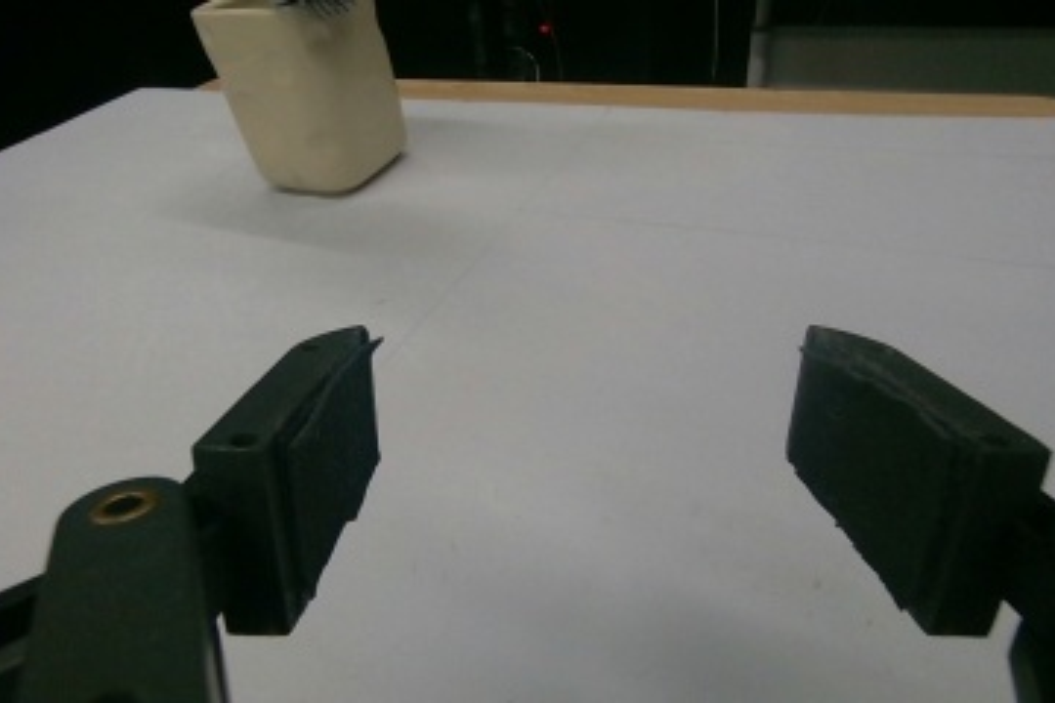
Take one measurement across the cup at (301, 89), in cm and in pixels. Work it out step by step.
Actual size: about 9.4 cm
Opposite edges: (234, 110), (388, 64)
Size in pixels = sqrt((388 - 234)^2 + (110 - 64)^2) = 161 px
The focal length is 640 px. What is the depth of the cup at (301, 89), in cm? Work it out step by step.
Depth = focal length * actual size / size in pixels = 640 * 9.4 / 161 = 37.4 cm
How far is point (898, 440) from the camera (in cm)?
7.6
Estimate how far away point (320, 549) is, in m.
0.080
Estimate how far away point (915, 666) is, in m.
0.153
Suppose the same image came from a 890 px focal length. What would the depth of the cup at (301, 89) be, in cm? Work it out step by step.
Depth = focal length * actual size / size in pixels = 890 * 9.4 / 161 = 52.0 cm
